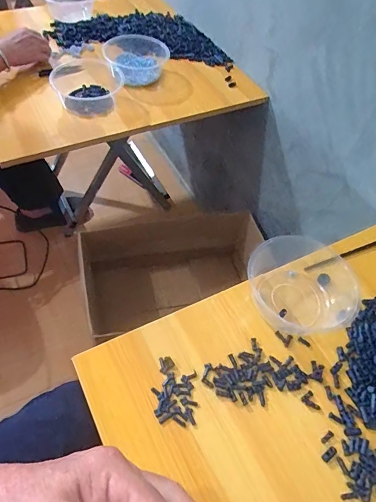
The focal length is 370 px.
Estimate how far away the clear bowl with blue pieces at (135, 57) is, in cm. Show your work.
Opposite edges: (103, 55), (170, 55)
Actual span ≈ 15.7 cm
Span in pixels = 170 - 103 = 67 px
Depth = focal length · actual span / span in pixels = 370 · 15.7 / 67 = 86.7 cm
